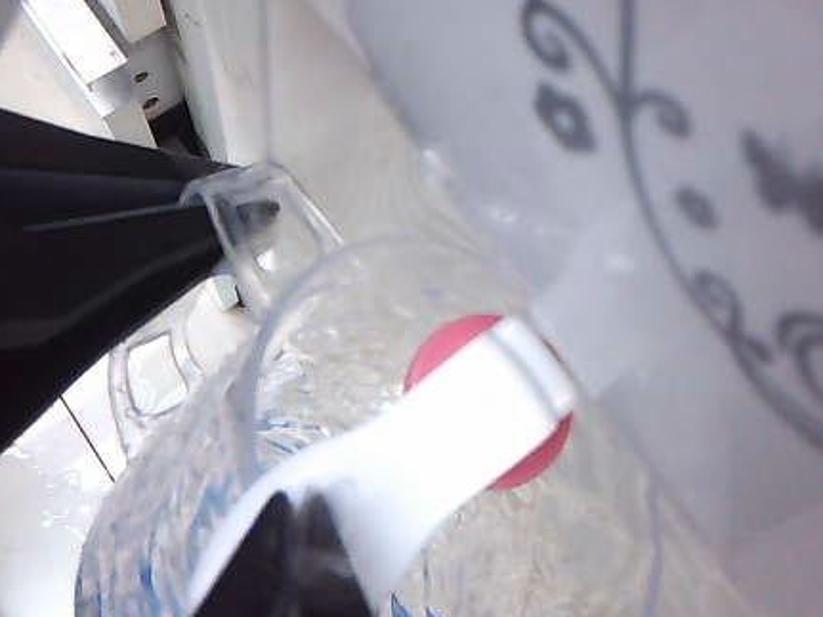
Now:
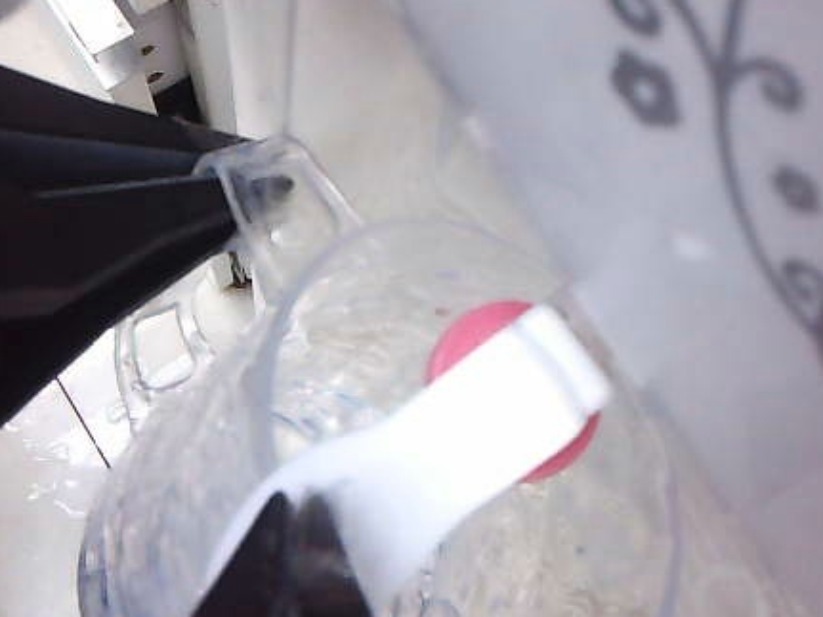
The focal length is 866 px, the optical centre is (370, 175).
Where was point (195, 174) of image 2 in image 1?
[182, 202]
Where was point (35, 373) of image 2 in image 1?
[26, 403]
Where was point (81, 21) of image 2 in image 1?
[74, 52]
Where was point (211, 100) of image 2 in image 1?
[205, 125]
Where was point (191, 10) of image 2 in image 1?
[183, 37]
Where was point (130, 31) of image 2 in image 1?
[123, 59]
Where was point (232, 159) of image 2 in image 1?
[217, 186]
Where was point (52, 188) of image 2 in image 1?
[33, 218]
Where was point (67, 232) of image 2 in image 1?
[48, 261]
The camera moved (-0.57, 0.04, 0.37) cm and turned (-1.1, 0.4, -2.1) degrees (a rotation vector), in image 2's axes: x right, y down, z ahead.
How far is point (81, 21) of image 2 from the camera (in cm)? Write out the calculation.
Match in image 1: (74, 52)
Lens distortion: small
Corrected for the turn = (74, 52) rotated by (1.1, -0.4, 2.1) degrees = (71, 24)
Shift in x = 71 - 81 = -10 px
Pixels from centre = 71 - 370 = -299 px
Depth = (focal length × move right - pixels from centre × move ahead) / shift = (866 × (-0.57) - (-299) × 0.37) / (-10) = (-493.62 - (-110.63)) / (-10) = -382.99 / (-10) = 38.3 cm
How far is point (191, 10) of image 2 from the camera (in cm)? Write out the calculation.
Match in image 1: (183, 37)
Lens distortion: small
Corrected for the turn = (183, 37) rotated by (1.1, -0.4, 2.1) degrees = (182, 13)
Shift in x = 182 - 191 = -9 px, too small to triangulate
Depth ≈ 40.8 cm
